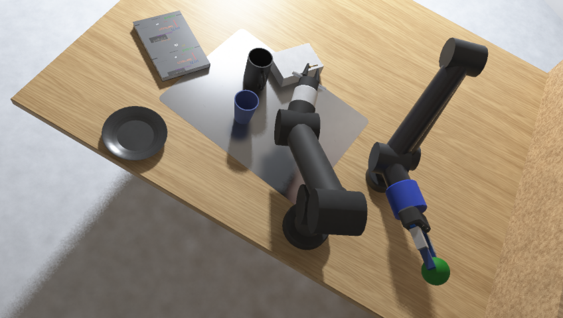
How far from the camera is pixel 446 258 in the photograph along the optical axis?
1330 mm

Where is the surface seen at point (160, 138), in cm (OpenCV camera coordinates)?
(-34.3, -5.7, 130.3)

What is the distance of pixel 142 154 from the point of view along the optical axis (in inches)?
50.09

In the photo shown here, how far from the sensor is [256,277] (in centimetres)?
188.5

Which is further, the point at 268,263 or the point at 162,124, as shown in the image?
the point at 268,263

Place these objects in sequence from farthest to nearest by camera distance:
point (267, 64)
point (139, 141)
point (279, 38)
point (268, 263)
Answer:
1. point (268, 263)
2. point (279, 38)
3. point (267, 64)
4. point (139, 141)

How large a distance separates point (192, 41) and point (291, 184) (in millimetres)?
570

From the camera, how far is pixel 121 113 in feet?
4.30

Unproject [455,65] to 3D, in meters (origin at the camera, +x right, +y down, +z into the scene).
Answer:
(0.383, -0.205, 1.011)

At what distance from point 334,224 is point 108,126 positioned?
71.1 cm

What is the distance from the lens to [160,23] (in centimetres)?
148.3

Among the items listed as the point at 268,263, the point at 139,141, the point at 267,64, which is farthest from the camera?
the point at 268,263

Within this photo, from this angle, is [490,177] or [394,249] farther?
[490,177]

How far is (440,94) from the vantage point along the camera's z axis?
102.0 centimetres

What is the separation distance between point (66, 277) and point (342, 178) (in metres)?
1.13

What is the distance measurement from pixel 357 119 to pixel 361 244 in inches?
16.57

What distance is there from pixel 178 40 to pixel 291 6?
0.45 m

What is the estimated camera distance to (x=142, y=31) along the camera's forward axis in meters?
1.45

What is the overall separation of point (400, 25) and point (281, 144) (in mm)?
813

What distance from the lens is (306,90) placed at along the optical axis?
1276mm

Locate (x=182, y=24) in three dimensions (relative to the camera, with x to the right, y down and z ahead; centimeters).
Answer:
(-32.2, -43.9, 149.9)

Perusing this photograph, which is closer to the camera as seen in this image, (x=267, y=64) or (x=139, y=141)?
(x=139, y=141)

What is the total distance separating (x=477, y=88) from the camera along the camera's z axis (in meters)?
1.67
